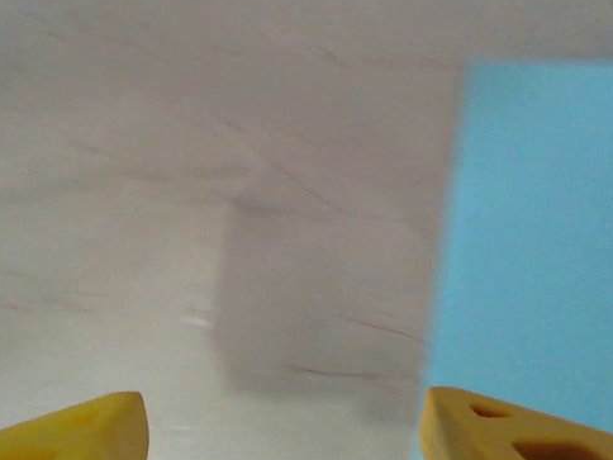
So how far away from us is point (405, 246) in this picture?
Answer: Roughly 15.7 centimetres.
Please verify whether the lens is less than 30 centimetres from point (385, 316). Answer yes or no.
Answer: Yes.
What's the z-distance of point (224, 165) from the camera?
Answer: Roughly 15.9 centimetres.
How far away from the viewer does point (507, 332) sit?
Answer: Roughly 15.4 centimetres.
Is point (226, 190) nearer than 7 centimetres to the camera or not? Answer yes or no.
Answer: No.
Which lies at the greater depth: point (531, 446) or point (217, 108)?
Answer: Point (217, 108).
What is the true 3D distance from point (217, 108) to point (405, 246)?
Answer: Roughly 7.5 centimetres.
How far is point (226, 190) away from point (224, 165)?
Answer: Roughly 0.8 centimetres.
